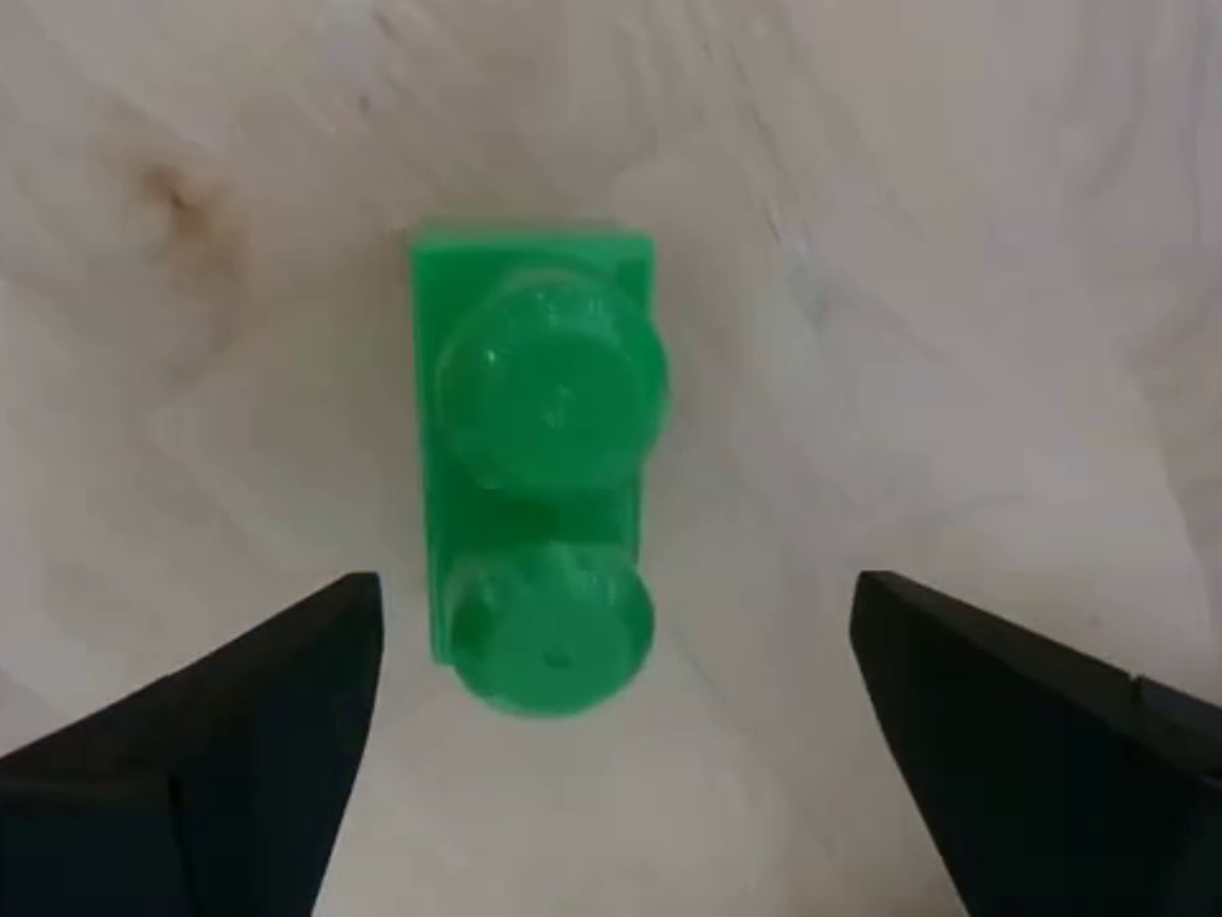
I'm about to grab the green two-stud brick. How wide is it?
0.028m

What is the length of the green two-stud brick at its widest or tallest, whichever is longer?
0.062m or so.

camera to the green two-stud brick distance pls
About 0.094m from the camera.

